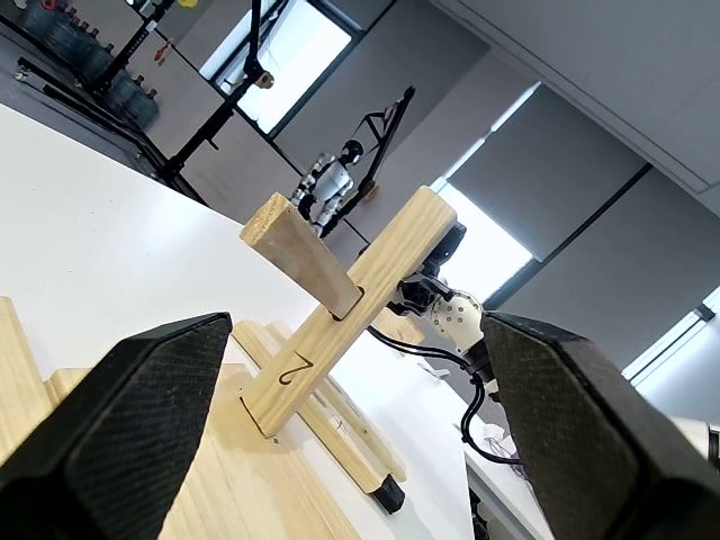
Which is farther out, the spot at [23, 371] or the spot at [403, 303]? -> The spot at [403, 303].
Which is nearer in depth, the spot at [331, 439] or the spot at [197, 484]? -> The spot at [197, 484].
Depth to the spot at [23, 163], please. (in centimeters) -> 30.6 centimeters.
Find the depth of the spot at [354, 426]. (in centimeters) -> 36.6 centimeters.
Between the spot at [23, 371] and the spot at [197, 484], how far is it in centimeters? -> 10.6 centimeters.
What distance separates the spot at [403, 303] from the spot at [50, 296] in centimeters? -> 26.1 centimeters.
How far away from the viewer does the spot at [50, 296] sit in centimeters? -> 22.3 centimeters.
